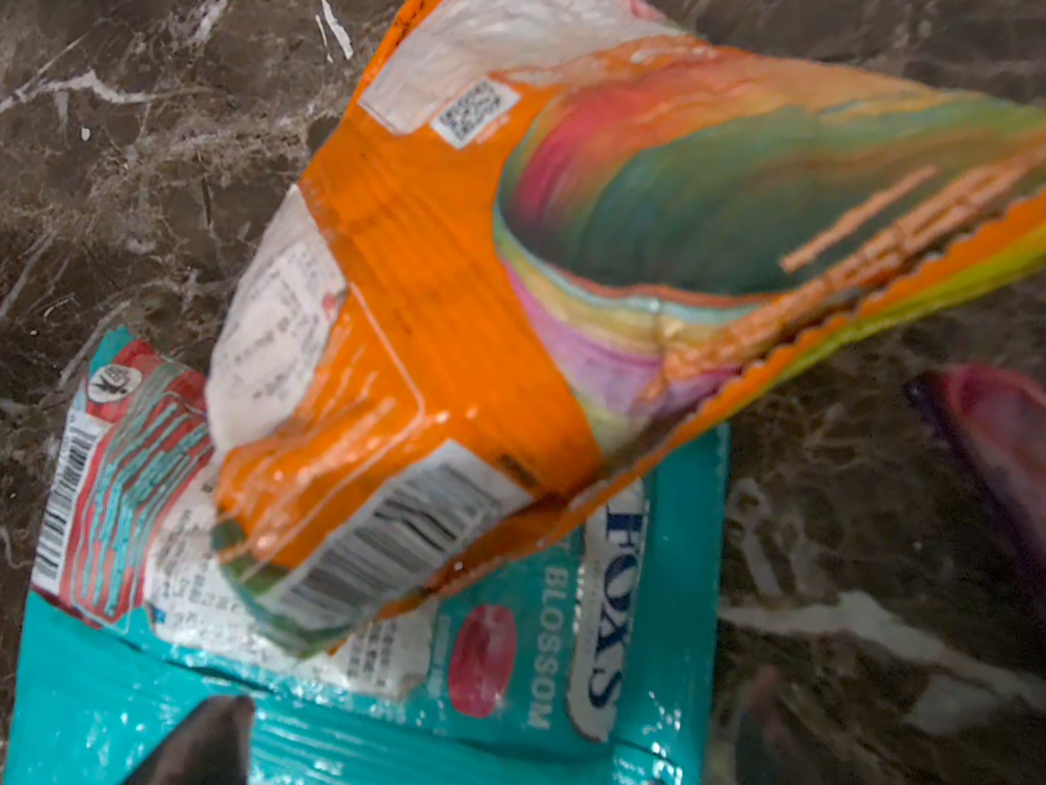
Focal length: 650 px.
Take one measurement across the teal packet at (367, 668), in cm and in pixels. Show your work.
Physical size: about 14.3 cm
Endpoints: (26, 612), (706, 724)
Size in pixels = sqrt((706 - 26)^2 + (724 - 612)^2) = 689 px
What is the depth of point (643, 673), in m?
0.12
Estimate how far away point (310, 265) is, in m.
0.09
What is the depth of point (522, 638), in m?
0.12
